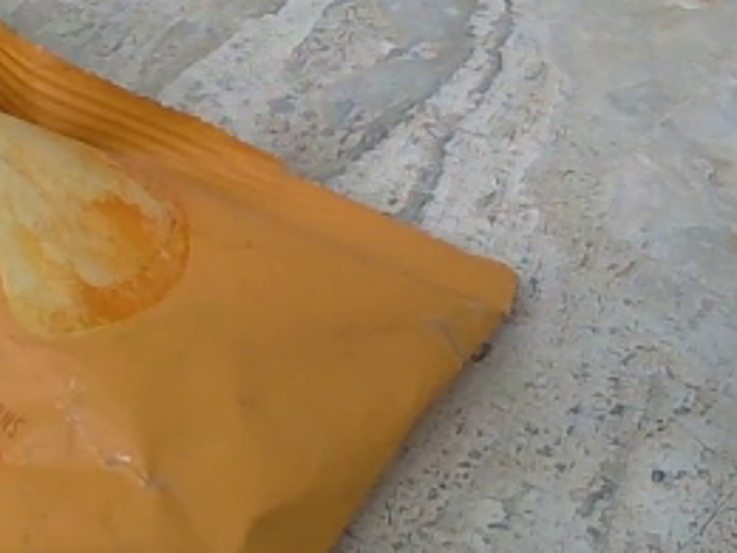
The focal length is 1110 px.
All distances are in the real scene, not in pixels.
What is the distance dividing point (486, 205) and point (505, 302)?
0.023 meters

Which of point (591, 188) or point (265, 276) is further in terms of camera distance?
point (591, 188)

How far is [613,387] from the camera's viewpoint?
150 mm

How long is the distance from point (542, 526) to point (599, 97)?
0.081m

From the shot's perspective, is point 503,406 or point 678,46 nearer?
point 503,406

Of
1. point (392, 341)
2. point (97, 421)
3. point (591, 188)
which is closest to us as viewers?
point (97, 421)

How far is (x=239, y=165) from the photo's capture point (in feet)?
0.520

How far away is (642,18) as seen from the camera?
0.200m

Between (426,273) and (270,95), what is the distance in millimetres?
60

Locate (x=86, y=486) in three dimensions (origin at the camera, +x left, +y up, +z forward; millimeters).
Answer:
(30, -22, 118)

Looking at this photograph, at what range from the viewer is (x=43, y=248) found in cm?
12.7

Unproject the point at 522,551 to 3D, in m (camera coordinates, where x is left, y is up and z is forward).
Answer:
(-0.019, -0.034, 0.136)

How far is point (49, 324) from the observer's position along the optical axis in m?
0.123

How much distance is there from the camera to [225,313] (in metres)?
0.132

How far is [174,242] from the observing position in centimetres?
13.4

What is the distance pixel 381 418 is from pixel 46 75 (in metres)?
0.067

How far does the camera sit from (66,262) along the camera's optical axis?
0.127m

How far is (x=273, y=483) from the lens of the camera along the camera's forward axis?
12.5 cm

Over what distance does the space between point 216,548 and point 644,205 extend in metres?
0.087

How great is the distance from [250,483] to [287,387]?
13mm

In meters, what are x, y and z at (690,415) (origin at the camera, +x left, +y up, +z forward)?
(-0.043, -0.018, 0.146)

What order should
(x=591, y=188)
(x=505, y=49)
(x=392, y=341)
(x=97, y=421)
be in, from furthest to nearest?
(x=505, y=49)
(x=591, y=188)
(x=392, y=341)
(x=97, y=421)

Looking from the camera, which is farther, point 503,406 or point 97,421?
point 503,406
